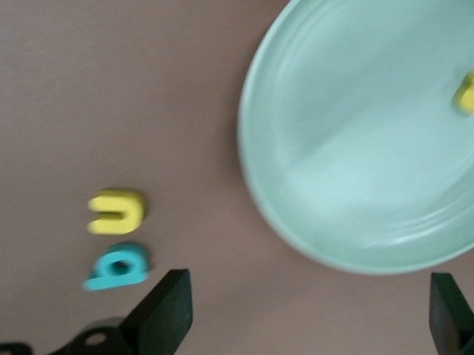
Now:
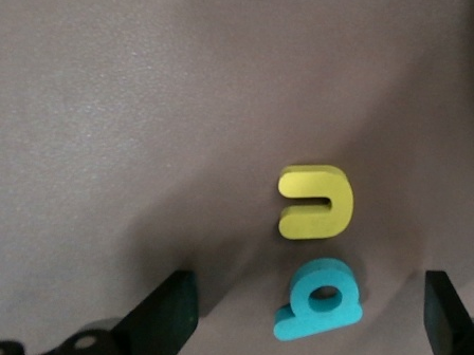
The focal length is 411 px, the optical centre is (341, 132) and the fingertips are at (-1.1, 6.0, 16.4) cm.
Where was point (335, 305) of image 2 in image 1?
[128, 272]
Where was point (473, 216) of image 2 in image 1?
[220, 228]
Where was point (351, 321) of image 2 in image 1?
[137, 282]
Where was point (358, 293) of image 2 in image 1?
[145, 265]
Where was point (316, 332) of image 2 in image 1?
[113, 286]
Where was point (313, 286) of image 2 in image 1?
[112, 261]
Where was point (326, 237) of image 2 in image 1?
[121, 233]
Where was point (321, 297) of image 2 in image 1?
[118, 267]
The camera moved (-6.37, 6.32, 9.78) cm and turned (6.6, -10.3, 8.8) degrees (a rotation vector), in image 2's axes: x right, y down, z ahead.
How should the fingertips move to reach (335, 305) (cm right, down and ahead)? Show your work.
Match in image 1: (128, 272)
Lens distortion: small
With the camera's turn undone = (128, 272) rotated by (-6.6, 10.3, -8.8) degrees = (233, 341)
Parallax in x = 233 − 335 = -102 px
Pixels from centre = 233 − 341 = -108 px
Depth = (focal length × move right − pixels from centre × move ahead) / parallax = (411 × (-6.37) − (-108) × 9.78) / (-102) = (-2618.07 − (-1056.24)) / (-102) = -1561.83 / (-102) = 15.3 cm
Right of the camera = (x − centre x) × depth / focal length = (335 − 341) × 15.3 / 411 = -0.2 cm
Down from the camera = (y − centre y) × depth / focal length = (305 − 132) × 15.3 / 411 = 6.4 cm
Offset = (right, down, depth) − fingertips = (-0.2, 6.4, 15.3) − (-1.1, 6.0, 16.4) = (0.9, 0.4, -1.1) cm
If I closed now, would that point be between the fingertips? yes
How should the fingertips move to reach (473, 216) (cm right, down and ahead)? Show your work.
Match in image 1: (220, 228)
Lens distortion: small
With the camera's turn undone = (220, 228) rotated by (-6.6, 10.3, -8.8) degrees = (314, 287)
Parallax in x = 314 − 473 = -159 px
Pixels from centre = 314 − 341 = -27 px
Depth = (focal length × move right − pixels from centre × move ahead) / parallax = (411 × (-6.37) − (-27) × 9.78) / (-159) = (-2618.07 − (-264.06)) / (-159) = -2354.01 / (-159) = 14.8 cm
Right of the camera = (x − centre x) × depth / focal length = (473 − 341) × 14.8 / 411 = 4.8 cm
Down from the camera = (y − centre y) × depth / focal length = (216 − 132) × 14.8 / 411 = 3.0 cm
Offset = (right, down, depth) − fingertips = (4.8, 3.0, 14.8) − (-1.1, 6.0, 16.4) = (5.9, -3.0, -1.6) cm
If I closed now, would that point be between the fingertips? no
